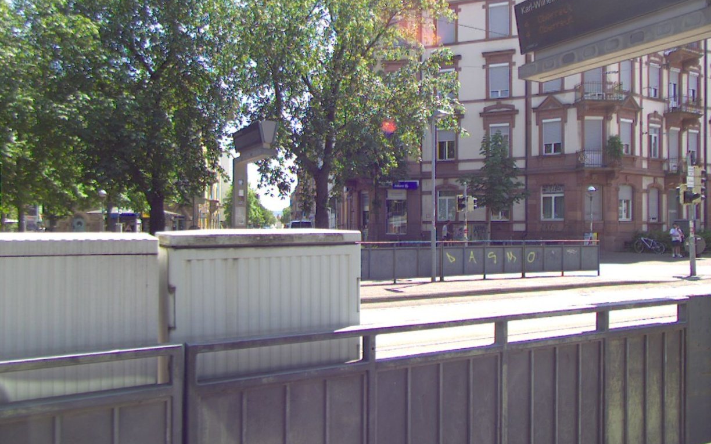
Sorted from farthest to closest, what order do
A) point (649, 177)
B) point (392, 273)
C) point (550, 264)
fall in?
point (649, 177)
point (550, 264)
point (392, 273)

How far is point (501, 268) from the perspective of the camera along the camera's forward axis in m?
15.6

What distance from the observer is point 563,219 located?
109 ft

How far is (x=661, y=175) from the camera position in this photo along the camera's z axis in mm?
35589

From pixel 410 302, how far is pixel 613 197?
87.1 ft

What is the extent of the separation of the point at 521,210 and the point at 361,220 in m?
14.2

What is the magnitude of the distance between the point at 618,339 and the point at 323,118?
1733cm

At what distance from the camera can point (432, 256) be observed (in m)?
14.5

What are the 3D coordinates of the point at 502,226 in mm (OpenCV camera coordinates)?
(9059, 295, 35255)

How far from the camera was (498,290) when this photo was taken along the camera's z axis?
1273 centimetres

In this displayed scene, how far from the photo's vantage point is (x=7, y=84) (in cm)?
1641

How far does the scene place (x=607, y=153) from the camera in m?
32.1

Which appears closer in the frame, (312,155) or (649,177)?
(312,155)

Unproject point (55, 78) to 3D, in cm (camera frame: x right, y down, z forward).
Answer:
(-1089, -501, 2081)

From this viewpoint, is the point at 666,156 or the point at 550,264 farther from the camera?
the point at 666,156

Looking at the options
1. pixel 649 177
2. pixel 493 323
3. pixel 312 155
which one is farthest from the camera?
pixel 649 177

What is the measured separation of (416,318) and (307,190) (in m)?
15.0

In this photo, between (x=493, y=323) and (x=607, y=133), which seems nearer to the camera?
(x=493, y=323)

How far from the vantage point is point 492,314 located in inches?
374

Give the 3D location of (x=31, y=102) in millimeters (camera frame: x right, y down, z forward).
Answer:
(-9050, -3217, 16013)

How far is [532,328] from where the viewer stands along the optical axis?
817 centimetres

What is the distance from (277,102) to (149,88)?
475 centimetres

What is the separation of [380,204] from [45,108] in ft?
73.6
